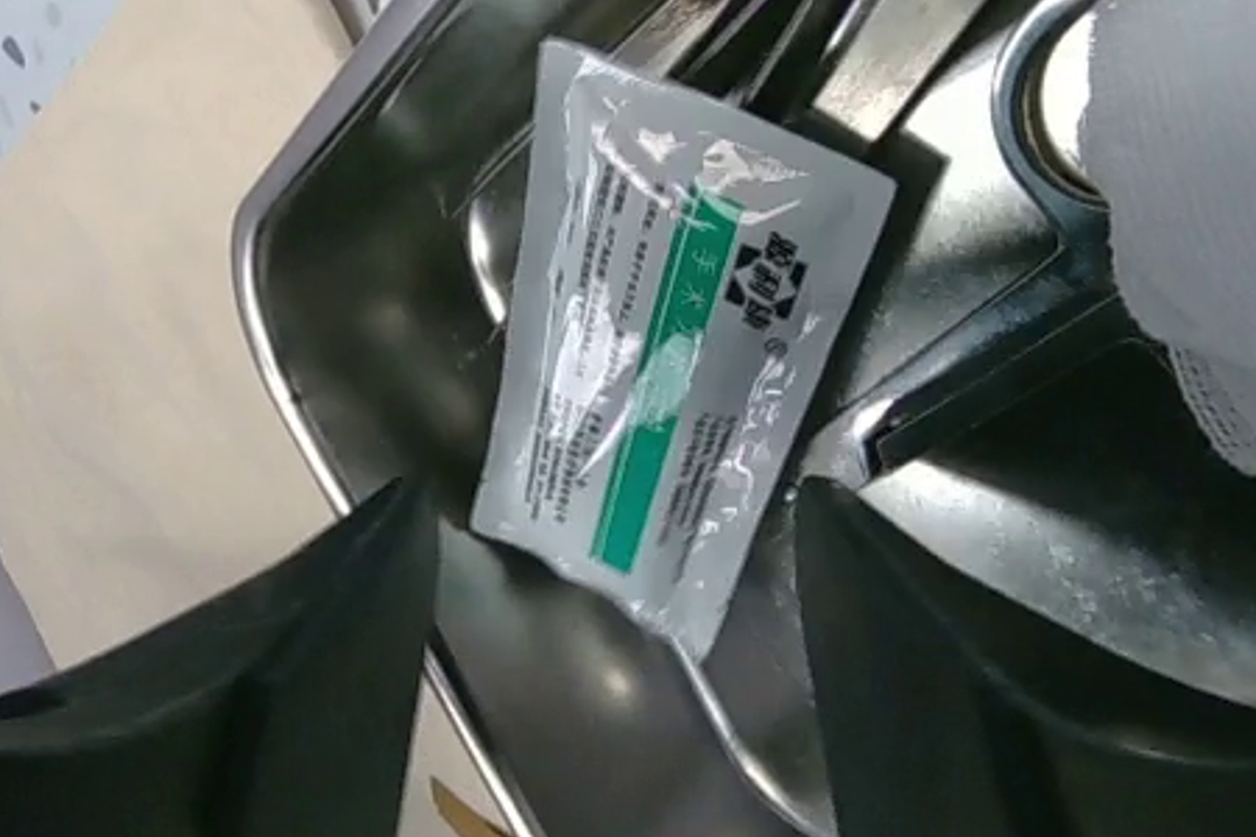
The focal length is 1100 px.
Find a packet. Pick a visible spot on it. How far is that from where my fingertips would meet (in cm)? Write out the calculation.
Where the fingertips would meet: at (614, 504), depth: about 14.9 cm
Packet: at (699, 244), depth: about 15.0 cm
Ahead = object depth - fingertip depth = 15.0 - 14.9 = 0.1 cm
Right of the fingertips: about 1.1 cm
Down from the fingertips: about -3.5 cm
Distance = sqrt(ahead^2 + right^2 + down^2) = sqrt(0.1^2 + 1.1^2 + (-3.5)^2) = 3.7 cm
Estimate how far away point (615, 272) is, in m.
0.159
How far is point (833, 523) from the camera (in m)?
0.128
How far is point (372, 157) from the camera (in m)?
0.159
